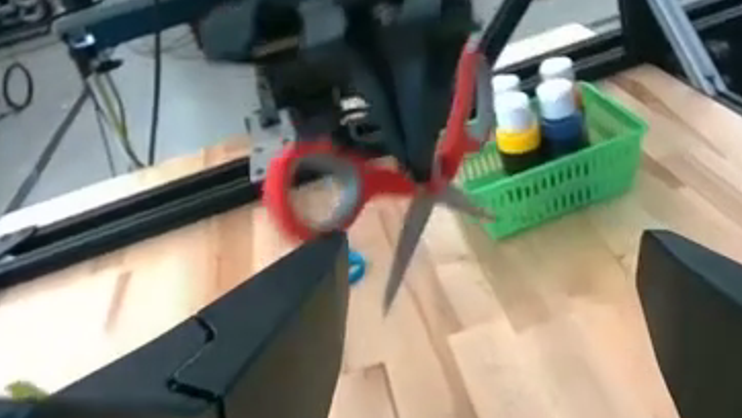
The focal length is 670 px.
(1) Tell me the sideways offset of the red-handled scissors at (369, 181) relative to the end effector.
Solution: 3.8 cm left
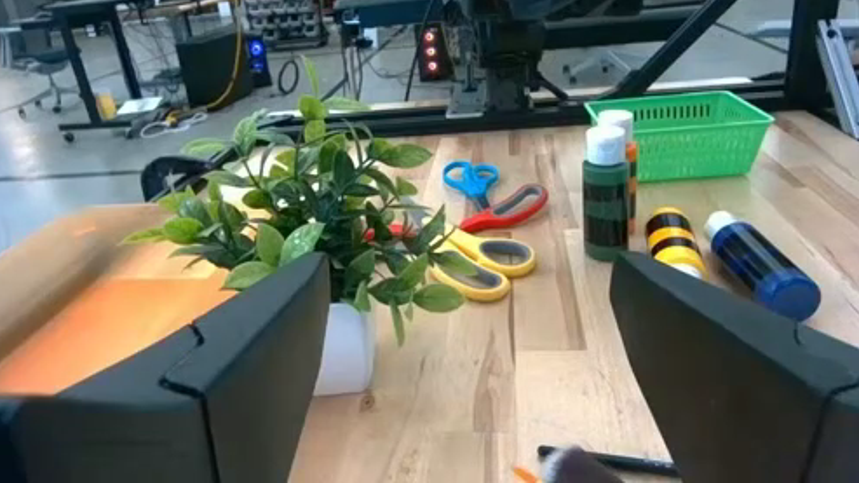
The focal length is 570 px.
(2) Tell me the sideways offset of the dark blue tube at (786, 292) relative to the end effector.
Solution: 20.4 cm right
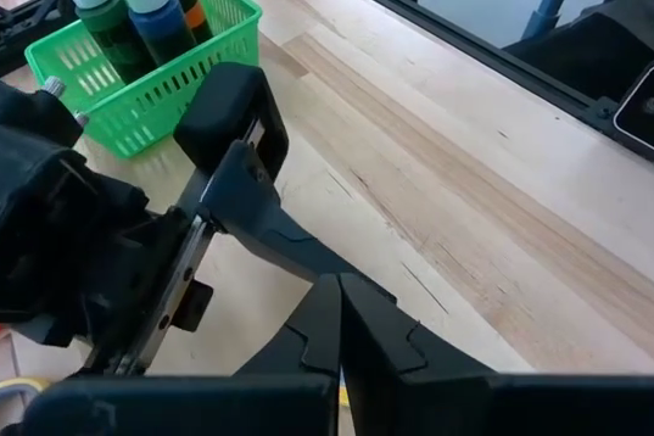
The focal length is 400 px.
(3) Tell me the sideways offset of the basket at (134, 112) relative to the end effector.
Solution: 12.0 cm left
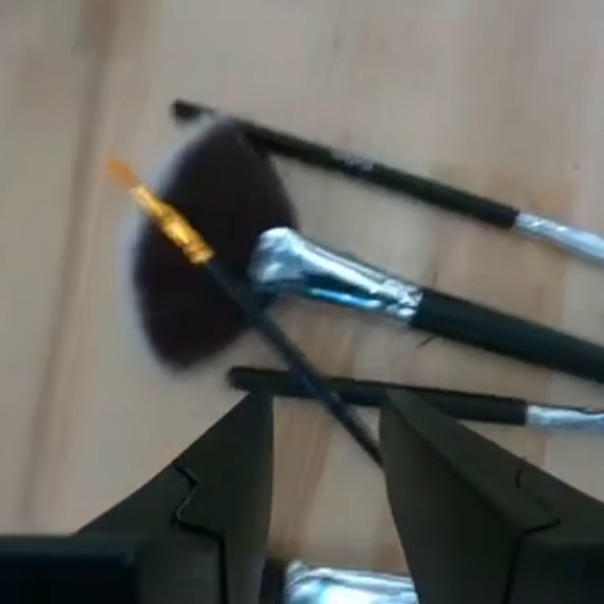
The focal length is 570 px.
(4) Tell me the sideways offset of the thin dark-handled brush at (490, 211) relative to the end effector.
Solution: 5.0 cm right
